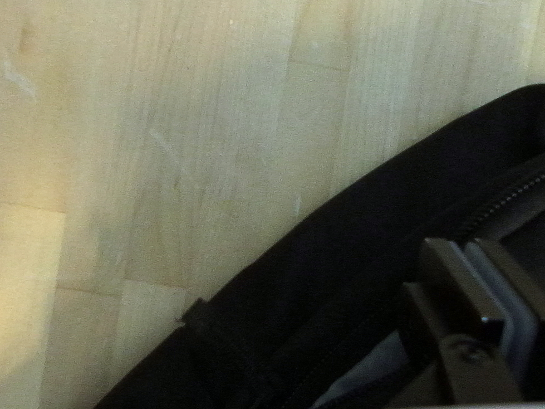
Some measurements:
Depth reading at the spot at pixel (142, 184)?
A: 12.5 cm B: 25.9 cm
B
Straight-line distance, the spot at pixel (142, 184) to the spot at pixel (346, 242)?
A: 4.4 cm B: 9.4 cm
B
How far into the scene is the spot at pixel (324, 295), counting from the camera?
A: 7.2 cm B: 45.2 cm C: 13.3 cm D: 24.5 cm
D
How far off is the spot at pixel (538, 140) from the spot at pixel (419, 20)?
A: 7.9 cm B: 14.3 cm
A
So how far away from us is the spot at pixel (455, 132) in this picture?
A: 85.5 cm B: 27.0 cm C: 48.1 cm
B
Guess how far the spot at pixel (346, 242) is from the lens.
A: 25.3 cm B: 50.2 cm
A
How far is the spot at pixel (538, 140) from me, looking through this camera?
A: 13.9 cm B: 26.4 cm
B
